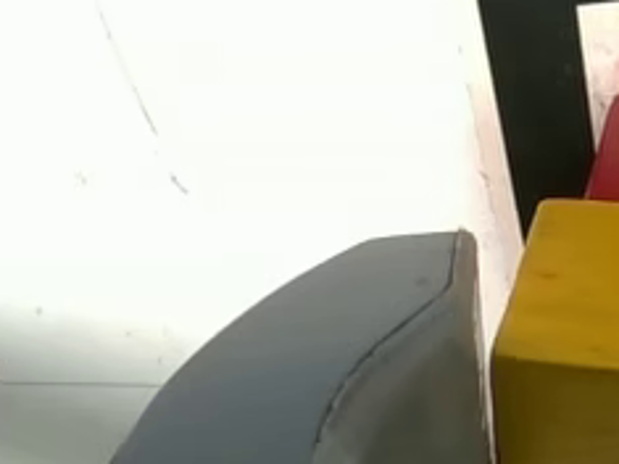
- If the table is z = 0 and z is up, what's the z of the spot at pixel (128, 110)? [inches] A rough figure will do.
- About 0 inches
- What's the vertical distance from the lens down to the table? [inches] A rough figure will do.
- About 7 inches
